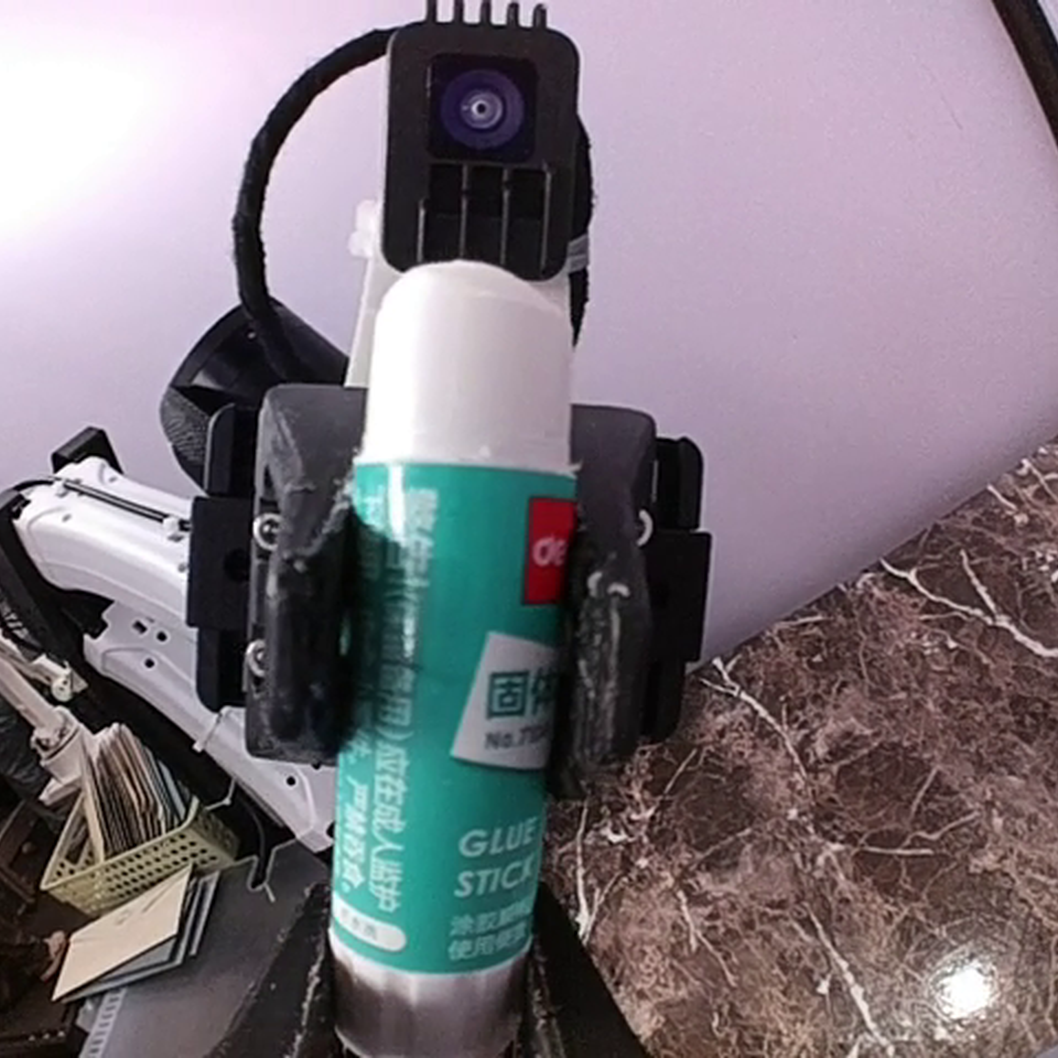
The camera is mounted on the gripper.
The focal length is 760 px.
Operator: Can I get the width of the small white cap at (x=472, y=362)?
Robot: 2.0 centimeters
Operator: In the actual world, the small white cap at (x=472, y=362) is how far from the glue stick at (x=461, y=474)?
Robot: 1.1 centimeters
